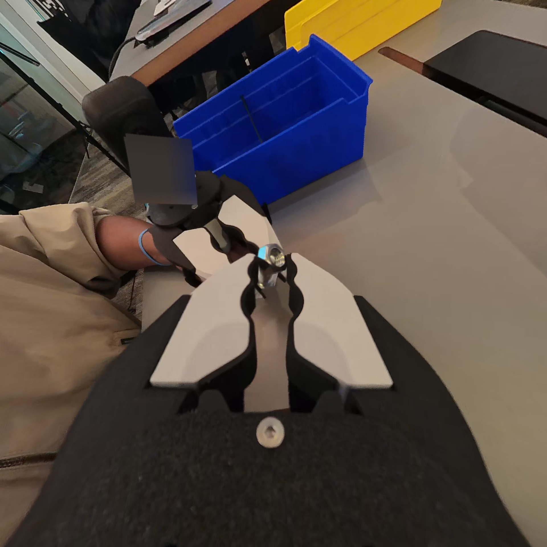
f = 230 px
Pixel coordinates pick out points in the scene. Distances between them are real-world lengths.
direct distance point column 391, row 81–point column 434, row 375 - 52.7 cm
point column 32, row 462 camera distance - 24.8 cm
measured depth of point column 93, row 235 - 37.9 cm
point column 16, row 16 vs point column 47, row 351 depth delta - 274.9 cm
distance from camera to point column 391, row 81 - 40.4 cm
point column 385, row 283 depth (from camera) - 25.6 cm
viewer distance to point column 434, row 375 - 6.5 cm
